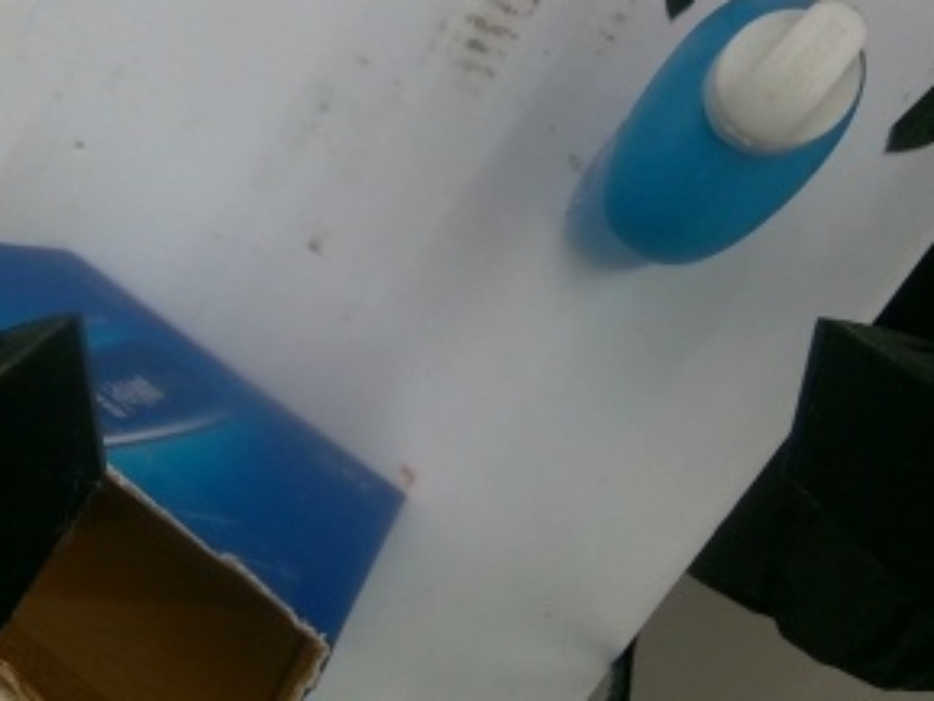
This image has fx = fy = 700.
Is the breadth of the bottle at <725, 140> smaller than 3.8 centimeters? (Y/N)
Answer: N
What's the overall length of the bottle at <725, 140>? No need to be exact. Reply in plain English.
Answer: Around 8 centimeters, longest side.
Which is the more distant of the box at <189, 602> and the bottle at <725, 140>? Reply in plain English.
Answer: I think the box.
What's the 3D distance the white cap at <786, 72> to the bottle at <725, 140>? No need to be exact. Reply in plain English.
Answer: Around 2 centimeters, point to point.
